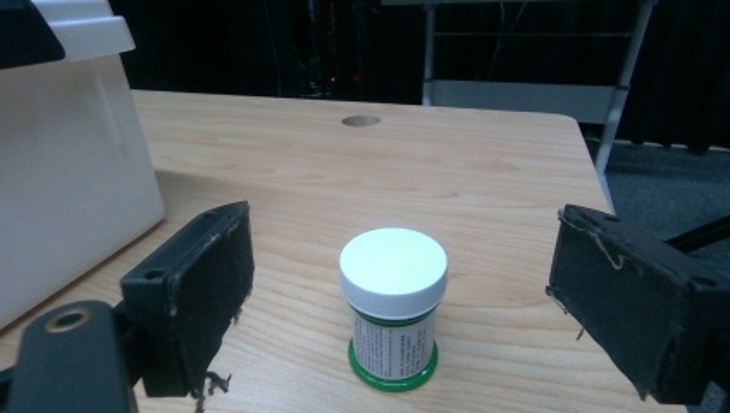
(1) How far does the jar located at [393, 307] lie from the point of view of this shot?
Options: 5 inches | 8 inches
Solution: 5 inches
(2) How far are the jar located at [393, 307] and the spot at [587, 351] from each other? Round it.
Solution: 4 inches
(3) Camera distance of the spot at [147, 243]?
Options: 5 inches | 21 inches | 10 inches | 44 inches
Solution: 10 inches
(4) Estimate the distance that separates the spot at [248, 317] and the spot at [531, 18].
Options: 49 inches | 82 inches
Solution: 82 inches
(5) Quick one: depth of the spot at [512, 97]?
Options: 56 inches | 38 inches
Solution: 56 inches
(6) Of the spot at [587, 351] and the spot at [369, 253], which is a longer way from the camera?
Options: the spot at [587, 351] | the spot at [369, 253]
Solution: the spot at [587, 351]
